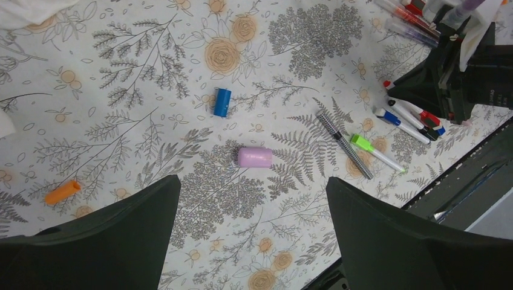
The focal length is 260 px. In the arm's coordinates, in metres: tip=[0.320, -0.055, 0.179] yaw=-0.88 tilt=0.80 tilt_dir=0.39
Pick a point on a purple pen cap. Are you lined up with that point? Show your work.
Purple pen cap: pixel (255, 156)
Where the gripper would land if it went straight down: (214, 147)
Gap right in the image ≈ 0.046 m
Gap up in the image ≈ -0.010 m
Image right, in the arm's axes = (cos(yaw), sin(yaw)) = (cos(-0.88), sin(-0.88)) = (0.637, -0.771)
Image up, in the arm's axes = (-sin(yaw), cos(yaw)) = (0.771, 0.637)
Move = gap right · image right + gap up · image up = 0.046 · (0.637, -0.771) + (-0.010) · (0.771, 0.637) = (0.022, -0.042) m
Target = tip + move = (0.320, -0.055) + (0.022, -0.042) = (0.342, -0.097) m
Length of the move = √(0.022² + (-0.042)²) = 0.047 m
Lined up (within 0.02 m)? 0.047 ≥ 0.02, so no
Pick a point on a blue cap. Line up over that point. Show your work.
Blue cap: pixel (223, 93)
Where the gripper would land if it went straight down: (214, 147)
Gap right in the image ≈ 0.010 m
Gap up in the image ≈ 0.063 m
Image right, in the arm's axes = (cos(yaw), sin(yaw)) = (cos(-0.88), sin(-0.88)) = (0.637, -0.771)
Image up, in the arm's axes = (-sin(yaw), cos(yaw)) = (0.771, 0.637)
Move = gap right · image right + gap up · image up = 0.010 · (0.637, -0.771) + 0.063 · (0.771, 0.637) = (0.055, 0.032) m
Target = tip + move = (0.320, -0.055) + (0.055, 0.032) = (0.375, -0.023) m
Length of the move = √(0.055² + 0.032²) = 0.064 m
Lined up before moving (within 0.02 m)? 0.064 ≥ 0.02, so no
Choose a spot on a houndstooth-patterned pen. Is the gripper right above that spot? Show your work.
Houndstooth-patterned pen: pixel (321, 116)
Where the gripper would land if it went straight down: (214, 147)
Gap right in the image ≈ 0.137 m
Gap up in the image ≈ 0.037 m
Image right, in the arm's axes = (cos(yaw), sin(yaw)) = (cos(-0.88), sin(-0.88)) = (0.637, -0.771)
Image up, in the arm's axes = (-sin(yaw), cos(yaw)) = (0.771, 0.637)
Move = gap right · image right + gap up · image up = 0.137 · (0.637, -0.771) + 0.037 · (0.771, 0.637) = (0.116, -0.082) m
Target = tip + move = (0.320, -0.055) + (0.116, -0.082) = (0.436, -0.137) m
Length of the move = √(0.116² + (-0.082)²) = 0.142 m
Lined up (within 0.02 m)? 0.142 ≥ 0.02, so no
